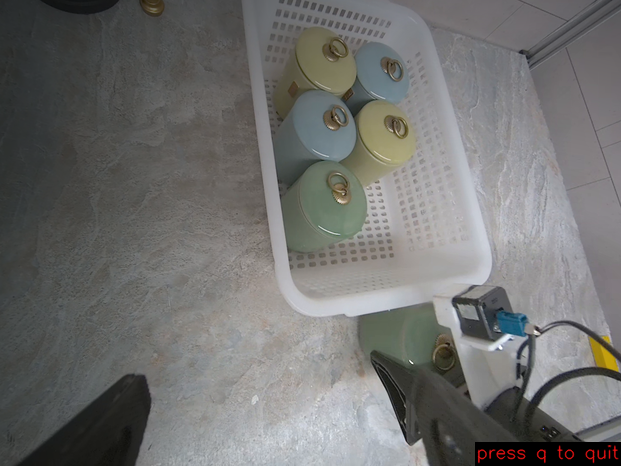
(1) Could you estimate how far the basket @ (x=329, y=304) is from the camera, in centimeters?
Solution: Looks like 25.2 cm.
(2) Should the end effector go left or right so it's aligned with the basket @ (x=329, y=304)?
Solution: Right, no doubt.
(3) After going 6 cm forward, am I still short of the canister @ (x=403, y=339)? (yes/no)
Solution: yes
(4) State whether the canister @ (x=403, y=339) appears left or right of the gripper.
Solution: I'm going with right.
